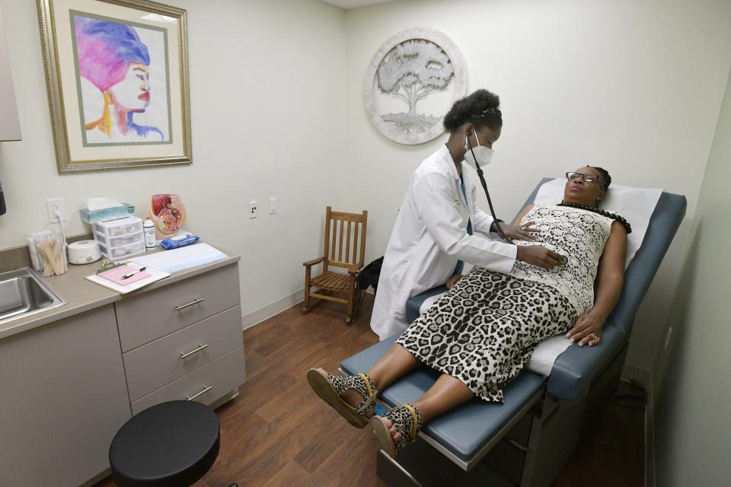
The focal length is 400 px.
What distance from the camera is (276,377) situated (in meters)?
2.20

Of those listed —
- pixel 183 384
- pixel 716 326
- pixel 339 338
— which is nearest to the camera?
pixel 716 326

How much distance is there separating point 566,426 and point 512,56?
1.94 metres

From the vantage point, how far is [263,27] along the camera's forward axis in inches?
92.3

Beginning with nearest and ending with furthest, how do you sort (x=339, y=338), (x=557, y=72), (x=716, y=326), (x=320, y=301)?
(x=716, y=326), (x=557, y=72), (x=339, y=338), (x=320, y=301)

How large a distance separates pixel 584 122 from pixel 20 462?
279cm

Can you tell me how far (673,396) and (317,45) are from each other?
2748 mm

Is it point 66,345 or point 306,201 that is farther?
point 306,201

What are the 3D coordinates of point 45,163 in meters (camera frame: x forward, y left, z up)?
(1.62, 1.32, 0.33)

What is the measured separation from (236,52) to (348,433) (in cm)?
210

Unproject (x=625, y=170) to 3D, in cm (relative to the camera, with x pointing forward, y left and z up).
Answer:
(209, -138, 38)

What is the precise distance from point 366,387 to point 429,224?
0.71 metres

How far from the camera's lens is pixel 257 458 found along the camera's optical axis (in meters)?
1.67

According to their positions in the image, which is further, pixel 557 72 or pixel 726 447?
pixel 557 72

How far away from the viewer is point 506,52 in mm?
2285

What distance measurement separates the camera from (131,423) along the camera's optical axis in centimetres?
128

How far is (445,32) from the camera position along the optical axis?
96.4 inches

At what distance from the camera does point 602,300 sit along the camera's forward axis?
1.57 m

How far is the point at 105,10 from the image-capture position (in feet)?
5.46

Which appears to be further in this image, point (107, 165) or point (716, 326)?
point (107, 165)

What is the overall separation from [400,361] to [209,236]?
59.2 inches

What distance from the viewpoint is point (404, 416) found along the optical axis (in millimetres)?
1081

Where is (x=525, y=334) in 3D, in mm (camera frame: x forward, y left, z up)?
(1312, -532, -302)
